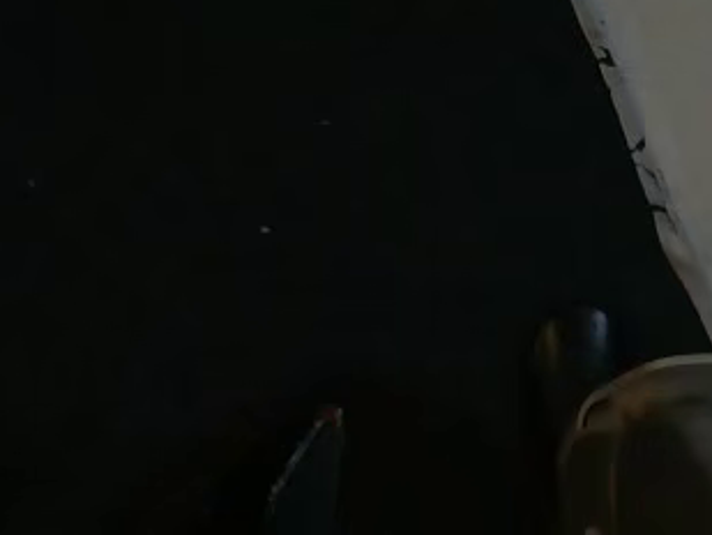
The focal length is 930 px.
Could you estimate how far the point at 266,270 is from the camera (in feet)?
1.840

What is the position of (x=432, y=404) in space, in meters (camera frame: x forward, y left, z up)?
(0.553, -0.046, -0.083)

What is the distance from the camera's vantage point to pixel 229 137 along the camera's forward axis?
1.850ft

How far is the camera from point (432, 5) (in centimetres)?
55.6

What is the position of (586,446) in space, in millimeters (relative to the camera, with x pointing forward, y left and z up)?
(372, -96, -74)

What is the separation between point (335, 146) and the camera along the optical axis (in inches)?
21.98

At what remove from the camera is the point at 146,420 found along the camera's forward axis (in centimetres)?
56.7

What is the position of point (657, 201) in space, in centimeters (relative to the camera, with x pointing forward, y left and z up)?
(53.8, -18.0, 4.0)

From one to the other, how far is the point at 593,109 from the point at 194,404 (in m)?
0.295

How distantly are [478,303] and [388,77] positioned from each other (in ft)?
0.467

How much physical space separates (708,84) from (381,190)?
20.5 centimetres

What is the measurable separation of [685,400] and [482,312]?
307 millimetres

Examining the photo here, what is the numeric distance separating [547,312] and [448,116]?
0.426ft

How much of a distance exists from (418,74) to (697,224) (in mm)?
188

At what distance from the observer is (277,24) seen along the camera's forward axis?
0.563 metres

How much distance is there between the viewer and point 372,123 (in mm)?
557

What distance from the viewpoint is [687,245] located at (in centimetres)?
53.6

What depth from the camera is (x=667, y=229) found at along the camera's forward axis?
0.537 m
